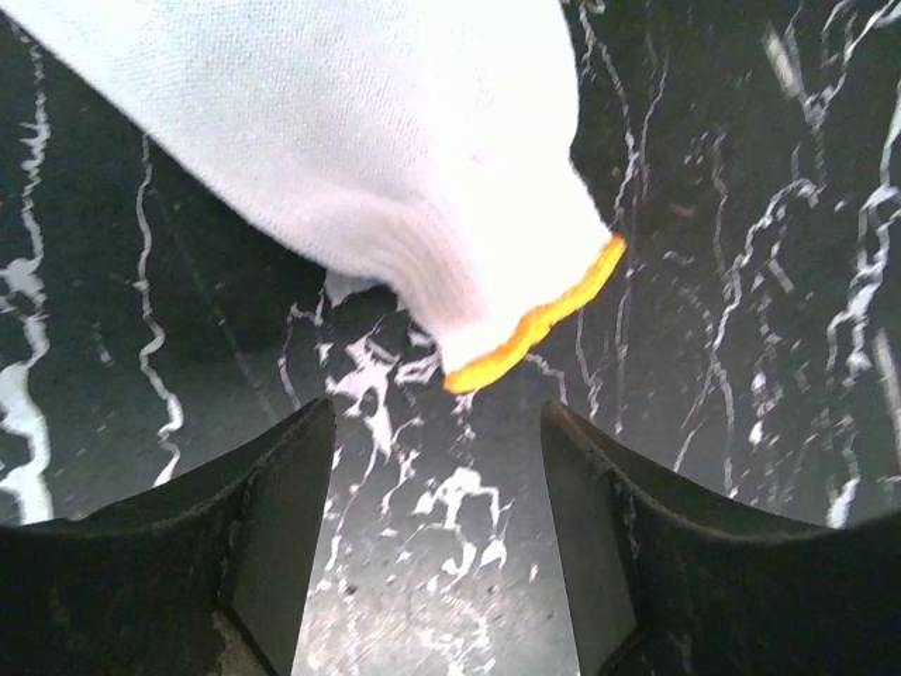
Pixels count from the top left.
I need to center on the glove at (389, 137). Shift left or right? left
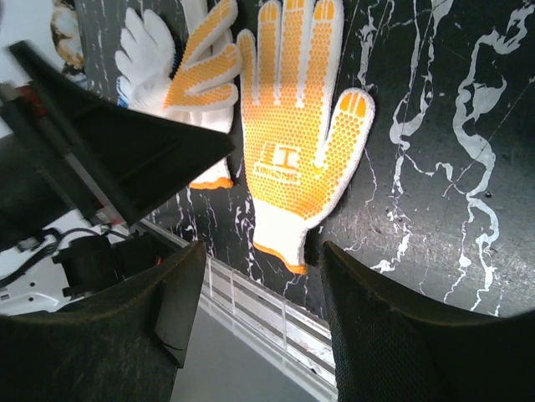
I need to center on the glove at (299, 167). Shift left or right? right
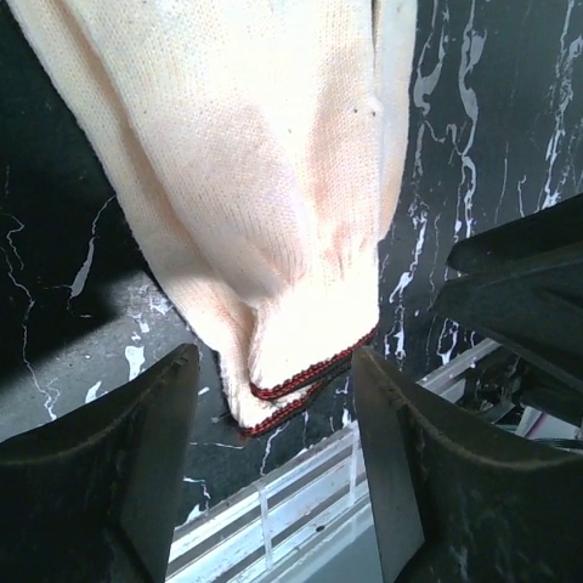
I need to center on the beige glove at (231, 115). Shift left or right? left
